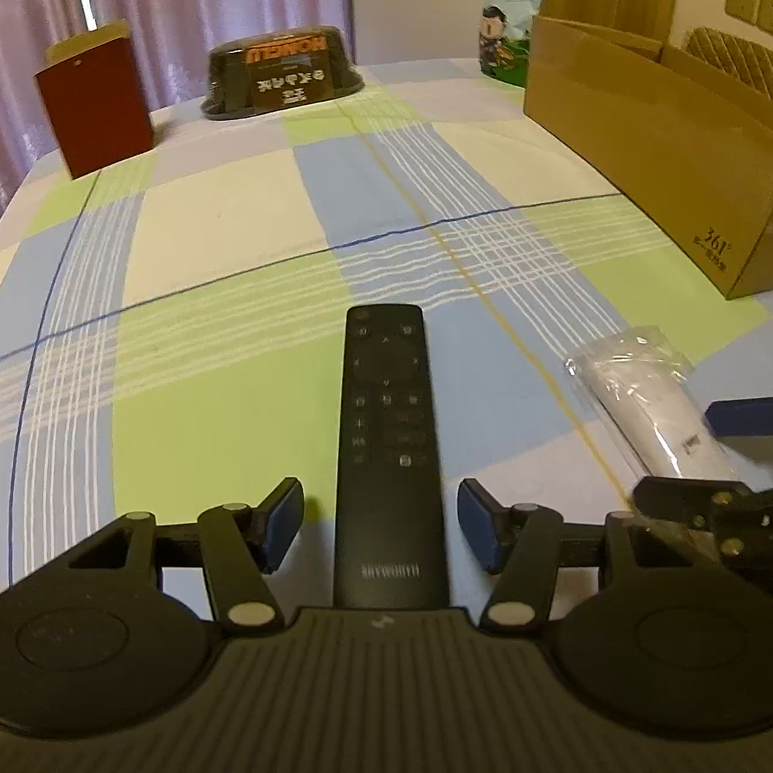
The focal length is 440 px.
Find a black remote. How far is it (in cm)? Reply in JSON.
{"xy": [386, 451], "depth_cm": 16.5}
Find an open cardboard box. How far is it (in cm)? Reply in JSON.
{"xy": [677, 173], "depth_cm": 25.7}
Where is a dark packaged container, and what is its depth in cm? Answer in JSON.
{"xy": [279, 78], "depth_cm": 42.4}
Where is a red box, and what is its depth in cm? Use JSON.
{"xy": [94, 113], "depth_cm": 33.7}
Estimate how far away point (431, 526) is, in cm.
14.6
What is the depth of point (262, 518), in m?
0.108
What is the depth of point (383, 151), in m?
0.364
